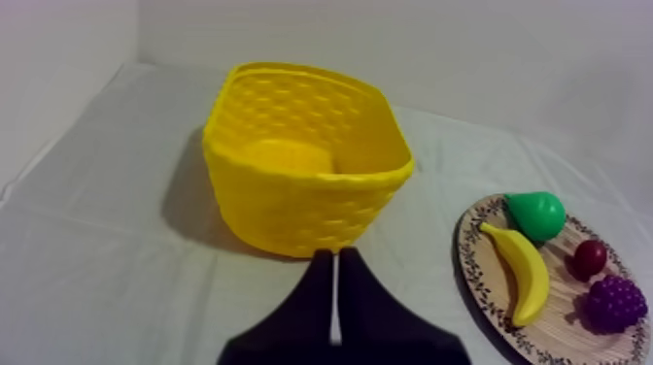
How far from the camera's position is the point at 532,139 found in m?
0.74

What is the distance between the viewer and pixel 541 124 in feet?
2.38

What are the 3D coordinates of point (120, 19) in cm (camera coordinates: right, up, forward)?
(-35.5, 28.5, 53.0)

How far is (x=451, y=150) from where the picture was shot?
609 millimetres

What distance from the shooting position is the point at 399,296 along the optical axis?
13.87 inches

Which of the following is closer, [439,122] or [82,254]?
[82,254]

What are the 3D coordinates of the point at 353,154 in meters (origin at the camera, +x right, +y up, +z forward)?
(0.034, 0.039, 0.480)

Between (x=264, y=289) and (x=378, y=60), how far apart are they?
1.593 feet

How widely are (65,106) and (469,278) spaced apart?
57.7 cm

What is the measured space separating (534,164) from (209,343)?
643 mm

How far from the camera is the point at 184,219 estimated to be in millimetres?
371

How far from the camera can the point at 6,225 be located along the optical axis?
0.29m

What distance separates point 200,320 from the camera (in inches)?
11.30

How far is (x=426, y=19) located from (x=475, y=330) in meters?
0.52

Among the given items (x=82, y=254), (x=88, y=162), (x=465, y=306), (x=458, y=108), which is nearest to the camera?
(x=82, y=254)

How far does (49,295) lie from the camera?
0.845ft

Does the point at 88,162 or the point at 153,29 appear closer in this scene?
the point at 88,162

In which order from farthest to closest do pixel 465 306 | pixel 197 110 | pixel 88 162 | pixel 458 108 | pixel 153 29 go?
1. pixel 458 108
2. pixel 153 29
3. pixel 197 110
4. pixel 88 162
5. pixel 465 306

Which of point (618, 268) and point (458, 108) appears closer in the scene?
point (618, 268)

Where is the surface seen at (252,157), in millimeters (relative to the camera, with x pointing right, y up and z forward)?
(-94, 35, 472)

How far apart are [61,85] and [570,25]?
35.31 inches

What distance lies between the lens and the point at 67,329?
241mm

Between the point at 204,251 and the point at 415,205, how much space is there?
26.7 centimetres
